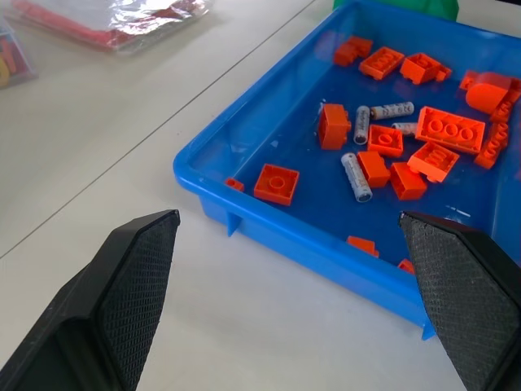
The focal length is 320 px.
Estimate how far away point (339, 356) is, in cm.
19.2
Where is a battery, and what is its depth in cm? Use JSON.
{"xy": [362, 191], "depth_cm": 25.2}
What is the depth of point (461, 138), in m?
0.292
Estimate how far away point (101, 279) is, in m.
0.062
